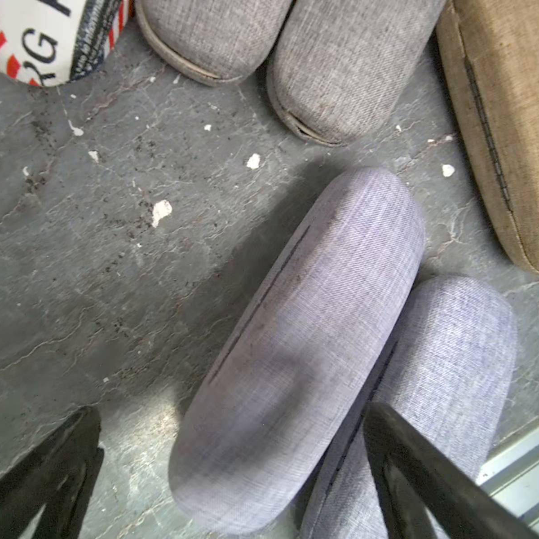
pointing at the tan fabric case at (524,64): required horizontal and vertical move
Answer in millimetres. Answer: right by 132, up by 100
Tool tip moves 200 millimetres along its heading. Still short of the tan fabric case at (524,64) afterwards? Answer: no
